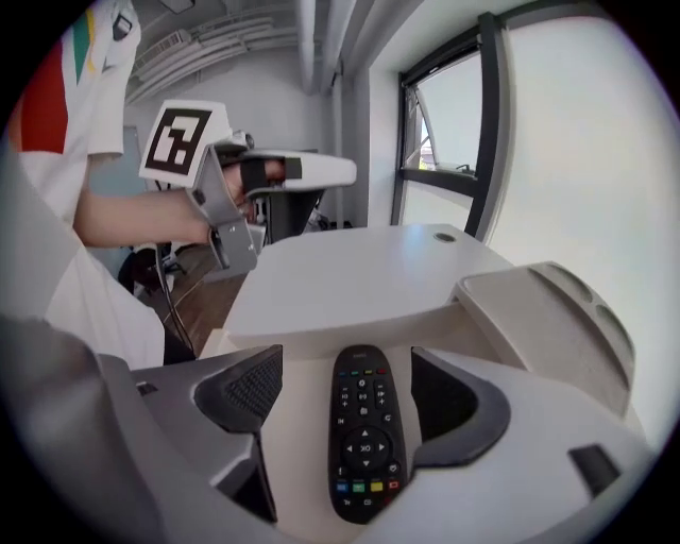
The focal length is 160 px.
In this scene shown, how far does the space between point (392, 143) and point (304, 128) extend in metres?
1.32

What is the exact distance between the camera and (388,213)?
142.9cm

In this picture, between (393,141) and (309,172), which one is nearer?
(309,172)

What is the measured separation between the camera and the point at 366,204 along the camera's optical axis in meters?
1.45

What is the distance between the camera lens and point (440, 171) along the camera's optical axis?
0.79 meters

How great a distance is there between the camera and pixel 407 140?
1.02m

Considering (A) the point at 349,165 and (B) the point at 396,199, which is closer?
(A) the point at 349,165

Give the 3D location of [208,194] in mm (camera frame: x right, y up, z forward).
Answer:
(-102, 59, 94)

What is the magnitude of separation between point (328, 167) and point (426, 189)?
1.22 m

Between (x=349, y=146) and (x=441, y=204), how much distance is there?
132.3 centimetres

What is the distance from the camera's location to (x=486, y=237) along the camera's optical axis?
594 mm

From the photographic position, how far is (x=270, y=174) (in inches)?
4.84

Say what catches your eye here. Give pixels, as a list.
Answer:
- black remote control [363, 430]
- open white container [320, 323]

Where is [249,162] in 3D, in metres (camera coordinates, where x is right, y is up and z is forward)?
(-0.081, 0.094, 0.110)

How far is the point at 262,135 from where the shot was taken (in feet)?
5.22

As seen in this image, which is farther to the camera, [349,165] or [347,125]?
[347,125]

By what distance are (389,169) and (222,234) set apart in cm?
144.6

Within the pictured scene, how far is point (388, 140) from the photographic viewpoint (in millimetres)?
1054
